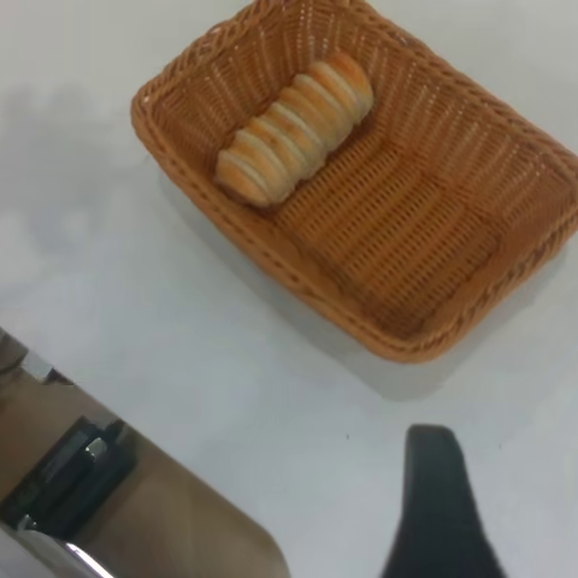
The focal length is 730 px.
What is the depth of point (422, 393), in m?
0.533
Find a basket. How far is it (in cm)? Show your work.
Location: (444, 201)
Edges: (191, 45), (515, 284)
Span in the image = √((515 − 191)² + (284 − 45)²) = 403 px
Physical span ≈ 29.2 cm
Depth = focal length × physical span ÷ span in the image = 730 × 29.2 ÷ 403 = 52.9 cm
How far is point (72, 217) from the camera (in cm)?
60.0
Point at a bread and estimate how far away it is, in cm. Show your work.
Location: (284, 143)
Edges: (232, 193), (362, 69)
Span in the image = √((362 − 232)² + (193 − 69)²) = 180 px
Physical span ≈ 14.4 cm
Depth = focal length × physical span ÷ span in the image = 730 × 14.4 ÷ 180 = 58.4 cm
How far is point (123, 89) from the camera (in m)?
0.644
